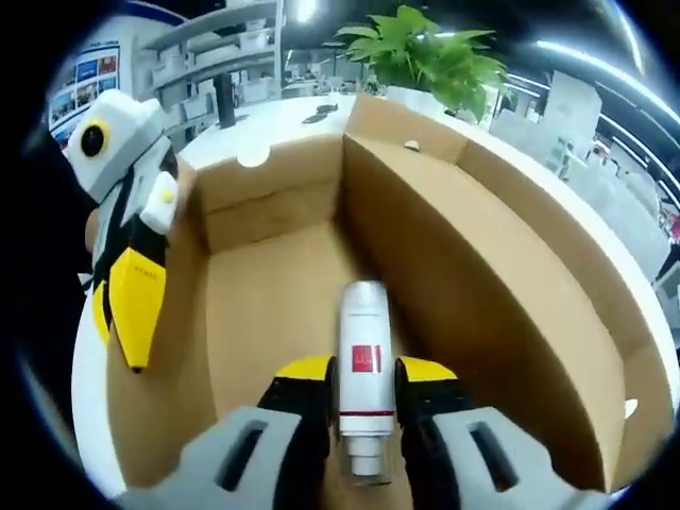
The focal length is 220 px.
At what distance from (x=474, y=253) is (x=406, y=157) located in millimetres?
112

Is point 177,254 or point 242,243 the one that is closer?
point 177,254

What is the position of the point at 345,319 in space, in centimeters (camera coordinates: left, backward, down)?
(0.5, -13.2, 3.6)

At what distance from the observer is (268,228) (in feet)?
0.657

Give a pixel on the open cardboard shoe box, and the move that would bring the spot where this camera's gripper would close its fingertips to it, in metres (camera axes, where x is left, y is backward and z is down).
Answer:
(478, 255), offset (-0.038, 0.048, -0.057)

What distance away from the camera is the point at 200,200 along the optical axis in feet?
0.494

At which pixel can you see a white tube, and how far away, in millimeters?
(364, 361), 114 millimeters

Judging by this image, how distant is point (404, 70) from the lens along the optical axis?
0.334 meters

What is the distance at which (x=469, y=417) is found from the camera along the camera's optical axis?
0.052 meters

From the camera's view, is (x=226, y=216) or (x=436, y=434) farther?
(x=226, y=216)

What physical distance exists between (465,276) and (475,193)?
0.339ft

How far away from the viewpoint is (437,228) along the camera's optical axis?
100 mm

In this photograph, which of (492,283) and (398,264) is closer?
(492,283)

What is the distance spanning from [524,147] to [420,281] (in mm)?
1624

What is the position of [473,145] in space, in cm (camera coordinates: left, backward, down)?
(-14.1, -21.6, -13.7)

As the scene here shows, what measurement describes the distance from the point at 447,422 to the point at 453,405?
0.041 feet

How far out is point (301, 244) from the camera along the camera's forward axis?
20.6cm

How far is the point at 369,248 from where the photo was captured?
0.184 meters

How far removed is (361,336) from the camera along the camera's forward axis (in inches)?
4.80
